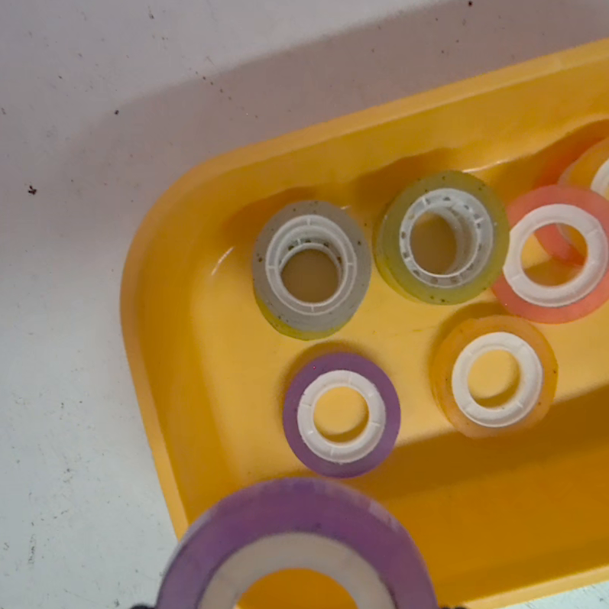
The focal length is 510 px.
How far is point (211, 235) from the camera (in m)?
0.214
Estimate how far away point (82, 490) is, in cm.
24.5
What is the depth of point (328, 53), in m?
0.226
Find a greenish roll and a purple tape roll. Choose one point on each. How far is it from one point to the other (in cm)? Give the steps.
Greenish roll: at (451, 196), depth ≈ 20.1 cm
Purple tape roll: at (339, 371), depth ≈ 23.1 cm
Difference in the image plane ≈ 7.7 cm
Depth difference = 23.1 - 20.1 = 3.0 cm
Total distance = √(difference in the image plane² + depth difference²) = √(7.7² + 3.0²) = 8.3 cm
